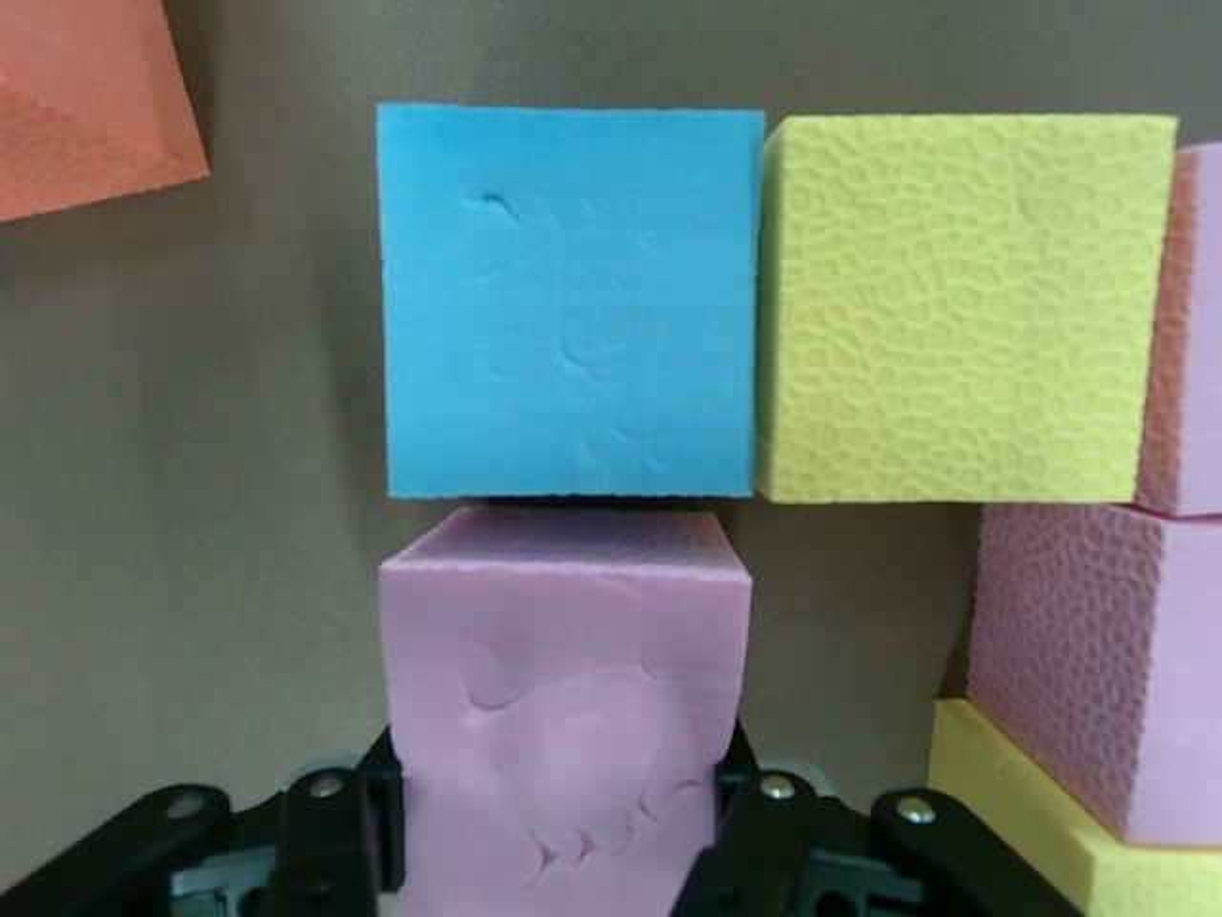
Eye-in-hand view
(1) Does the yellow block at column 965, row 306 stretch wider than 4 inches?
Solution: No
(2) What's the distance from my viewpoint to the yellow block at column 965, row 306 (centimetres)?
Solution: 11
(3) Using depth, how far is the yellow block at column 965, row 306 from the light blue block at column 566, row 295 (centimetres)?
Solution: 6
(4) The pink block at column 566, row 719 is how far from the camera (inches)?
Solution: 5
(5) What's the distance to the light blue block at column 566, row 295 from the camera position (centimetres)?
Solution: 11
